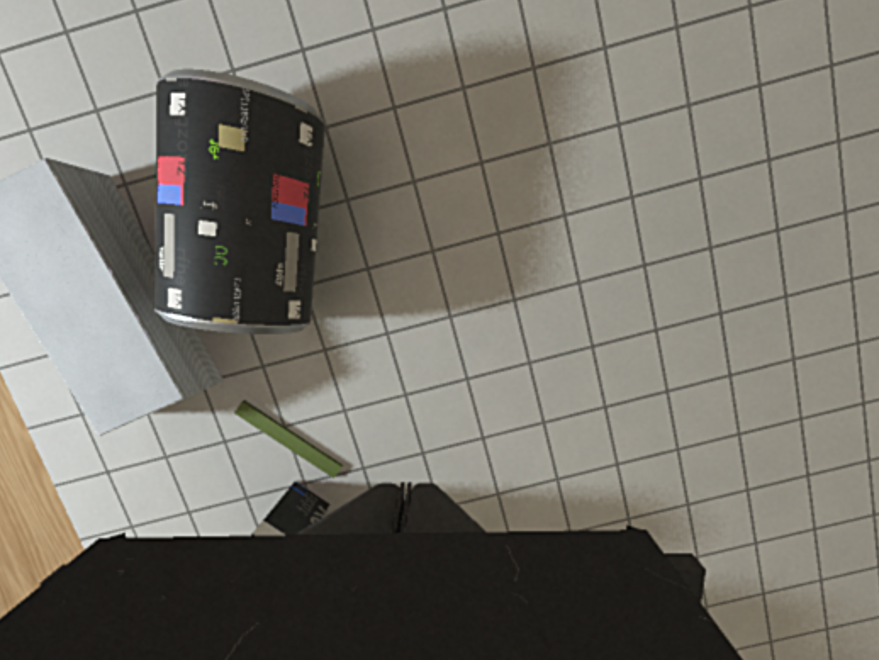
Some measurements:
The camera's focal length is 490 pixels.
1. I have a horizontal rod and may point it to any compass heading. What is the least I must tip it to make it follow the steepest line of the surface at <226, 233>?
approx. 15 deg
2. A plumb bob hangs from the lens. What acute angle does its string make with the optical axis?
approx. 7 deg
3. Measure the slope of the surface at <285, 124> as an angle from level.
approx. 50 deg
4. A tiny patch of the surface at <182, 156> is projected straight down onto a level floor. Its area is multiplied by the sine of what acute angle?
approx. 73 deg
